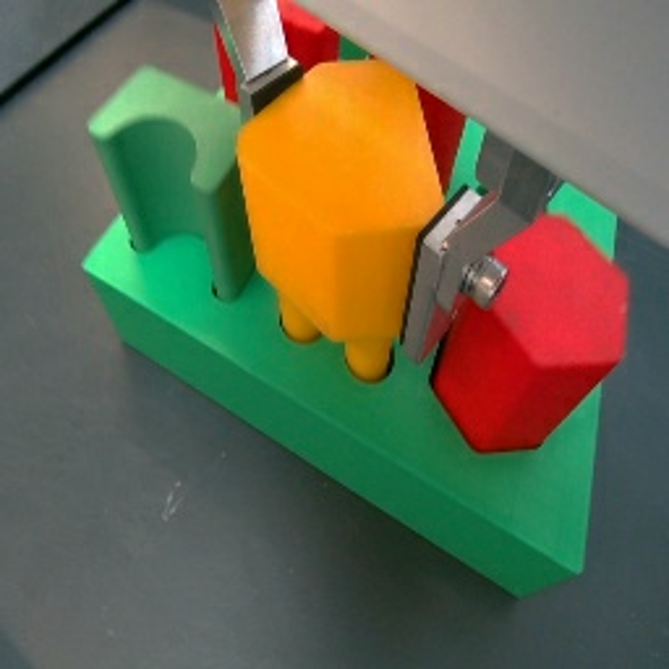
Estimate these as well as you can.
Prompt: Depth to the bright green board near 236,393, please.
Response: Looks like 193 millimetres.

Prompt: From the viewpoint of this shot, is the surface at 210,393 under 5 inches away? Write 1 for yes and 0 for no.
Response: 0

